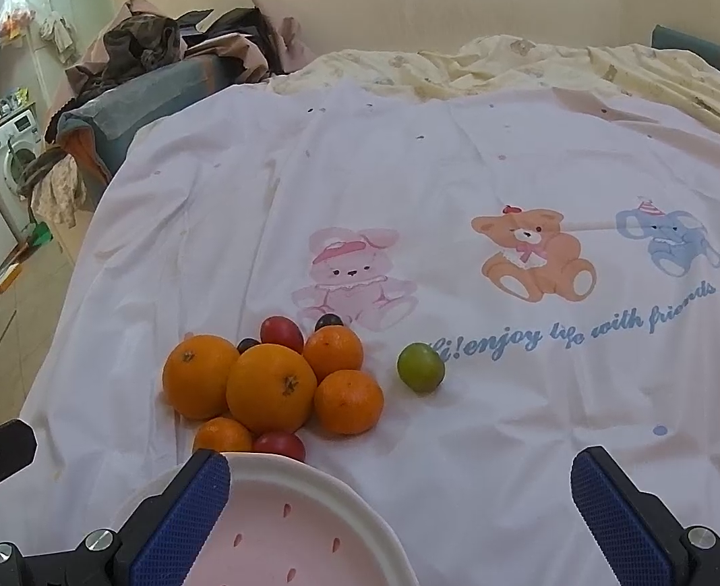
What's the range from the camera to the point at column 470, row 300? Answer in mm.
329 mm.
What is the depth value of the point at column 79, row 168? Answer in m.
0.490 m.
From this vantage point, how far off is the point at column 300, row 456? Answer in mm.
242 mm.
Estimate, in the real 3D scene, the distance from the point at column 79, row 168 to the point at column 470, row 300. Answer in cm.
56.4 cm.
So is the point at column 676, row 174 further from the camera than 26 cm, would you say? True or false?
True.
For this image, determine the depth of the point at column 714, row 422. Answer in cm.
19.4 cm.
